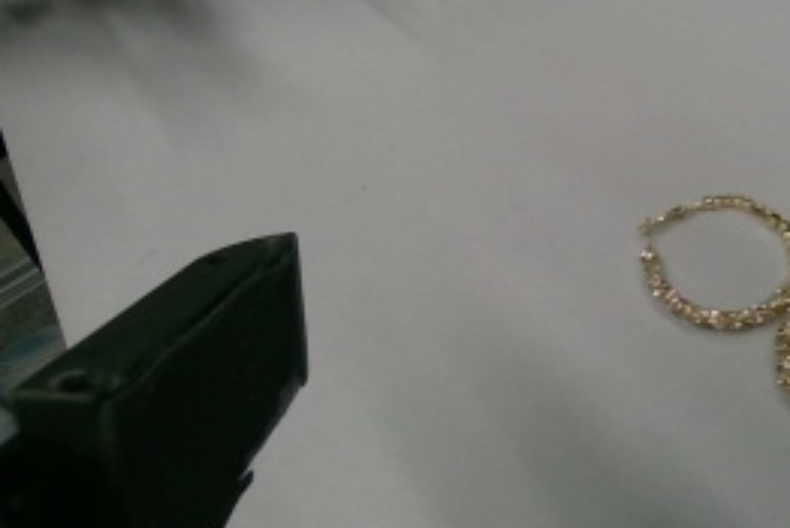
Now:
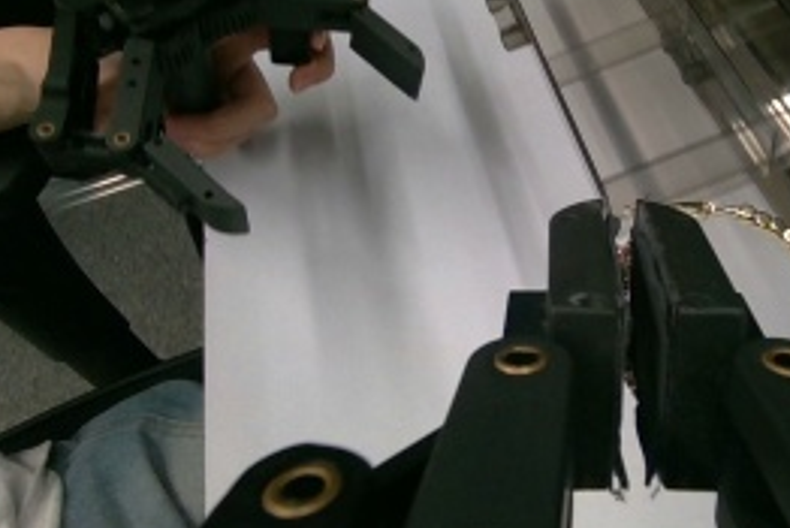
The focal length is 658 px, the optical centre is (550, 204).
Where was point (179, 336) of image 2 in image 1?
hidden
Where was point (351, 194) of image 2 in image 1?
[154, 2]
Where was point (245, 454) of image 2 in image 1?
[80, 207]
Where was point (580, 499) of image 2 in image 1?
[457, 91]
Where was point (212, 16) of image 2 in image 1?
out of view
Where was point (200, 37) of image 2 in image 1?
out of view
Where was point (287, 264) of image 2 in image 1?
[95, 68]
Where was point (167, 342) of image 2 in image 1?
hidden
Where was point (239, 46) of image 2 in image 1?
out of view
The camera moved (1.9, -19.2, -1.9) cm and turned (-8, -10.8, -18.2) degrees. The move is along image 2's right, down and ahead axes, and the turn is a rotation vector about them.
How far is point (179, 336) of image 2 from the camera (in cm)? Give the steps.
Same point in image 1: hidden, so can't triangulate
Estimated depth ~ 111.3 cm
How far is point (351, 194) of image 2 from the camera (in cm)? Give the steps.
Same point in image 1: (154, 2)
Lens distortion: small
Without the rotation = (154, 2) rotated by (8, 10.8, 18.2) degrees = (379, -176)
Parallax in y = -176 - 194 = -370 px
Pixels from centre = -176 - 204 = -380 px
Depth = (focal length * move down - pixels from centre * move ahead) / parallax = (658 * (-19.2) - (-380) * (-1.9)) / (-370) = (-12633.6 - 722) / (-370) = -13355.6 / (-370) = 36.1 cm
